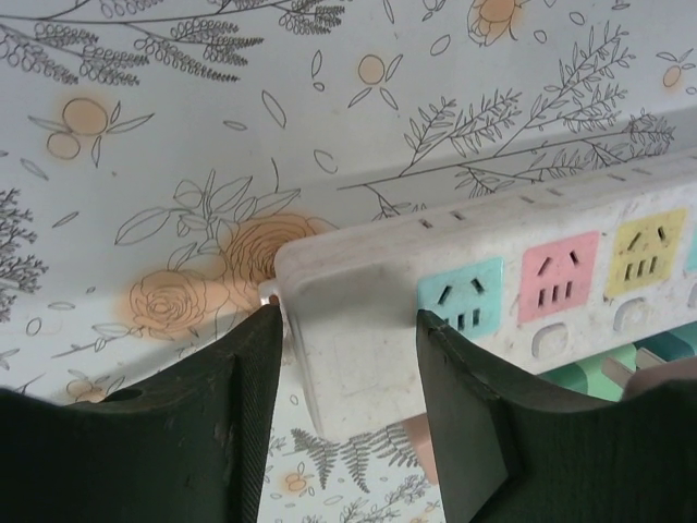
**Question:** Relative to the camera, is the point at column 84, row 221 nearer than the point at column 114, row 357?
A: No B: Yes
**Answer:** B

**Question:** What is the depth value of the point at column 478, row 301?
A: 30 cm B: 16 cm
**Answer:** B

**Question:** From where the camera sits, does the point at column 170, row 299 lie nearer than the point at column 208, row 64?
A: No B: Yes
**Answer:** A

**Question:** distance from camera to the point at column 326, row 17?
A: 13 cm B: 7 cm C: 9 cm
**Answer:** A

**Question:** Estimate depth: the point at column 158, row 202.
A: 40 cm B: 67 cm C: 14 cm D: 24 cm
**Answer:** C

